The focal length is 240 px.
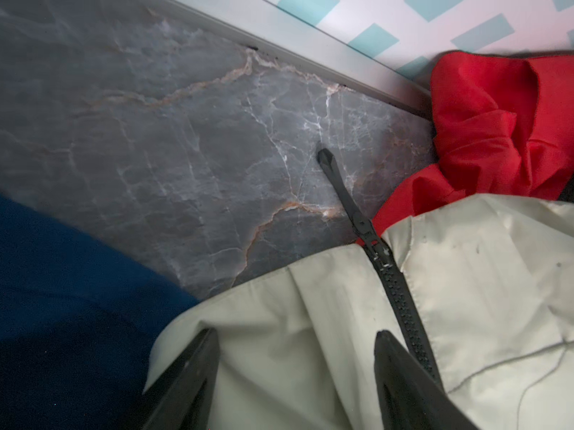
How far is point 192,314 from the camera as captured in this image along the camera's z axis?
92mm

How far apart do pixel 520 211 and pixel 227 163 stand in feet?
0.53

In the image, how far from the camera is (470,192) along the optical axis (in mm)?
177

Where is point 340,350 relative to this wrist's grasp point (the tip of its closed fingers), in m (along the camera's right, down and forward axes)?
(0.020, 0.006, 0.007)

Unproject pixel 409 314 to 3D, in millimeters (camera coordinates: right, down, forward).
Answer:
(61, 46, 119)

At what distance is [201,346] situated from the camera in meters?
0.09

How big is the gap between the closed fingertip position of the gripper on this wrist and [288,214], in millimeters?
58

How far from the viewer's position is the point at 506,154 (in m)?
0.17

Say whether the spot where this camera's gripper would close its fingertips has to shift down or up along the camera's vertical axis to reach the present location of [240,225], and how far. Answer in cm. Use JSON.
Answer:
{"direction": "up", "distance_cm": 4.4}

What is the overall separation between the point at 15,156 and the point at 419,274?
165 mm

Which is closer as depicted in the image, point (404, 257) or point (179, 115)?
point (179, 115)

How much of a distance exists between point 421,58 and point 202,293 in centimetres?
22.5

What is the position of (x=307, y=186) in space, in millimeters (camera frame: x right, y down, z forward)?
(12, -15, 135)

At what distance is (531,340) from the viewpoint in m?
0.11

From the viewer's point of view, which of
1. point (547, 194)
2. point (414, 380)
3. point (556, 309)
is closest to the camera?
point (414, 380)

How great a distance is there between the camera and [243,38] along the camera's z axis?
117 mm

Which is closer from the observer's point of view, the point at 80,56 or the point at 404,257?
the point at 80,56

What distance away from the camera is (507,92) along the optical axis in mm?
183

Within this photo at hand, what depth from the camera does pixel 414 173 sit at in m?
0.18

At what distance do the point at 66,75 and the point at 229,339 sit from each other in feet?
0.33

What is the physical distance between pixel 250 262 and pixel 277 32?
12.2 centimetres

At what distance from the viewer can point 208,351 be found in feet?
0.29

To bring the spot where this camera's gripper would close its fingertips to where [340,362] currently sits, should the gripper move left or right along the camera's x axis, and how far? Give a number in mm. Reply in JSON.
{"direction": "right", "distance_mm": 20}

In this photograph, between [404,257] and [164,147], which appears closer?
[164,147]

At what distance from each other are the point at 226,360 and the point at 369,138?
0.15 m

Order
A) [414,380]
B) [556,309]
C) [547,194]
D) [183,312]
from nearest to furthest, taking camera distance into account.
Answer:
1. [414,380]
2. [183,312]
3. [556,309]
4. [547,194]

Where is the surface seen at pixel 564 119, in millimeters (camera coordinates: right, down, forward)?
(211, -68, 174)
